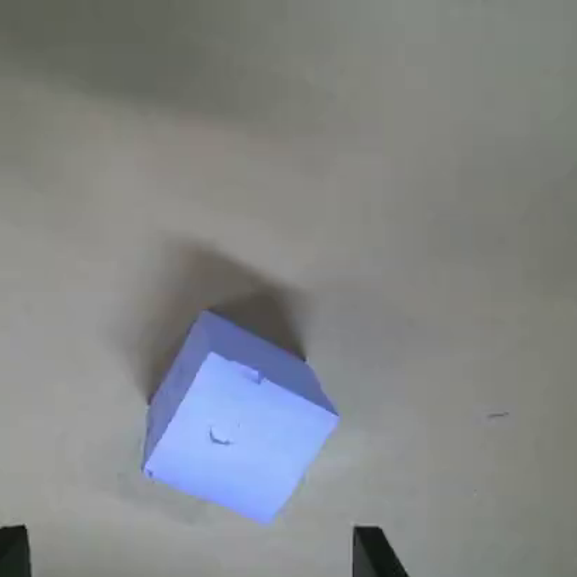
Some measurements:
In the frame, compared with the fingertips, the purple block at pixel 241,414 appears higher.
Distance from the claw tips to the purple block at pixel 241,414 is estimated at 7 centimeters.
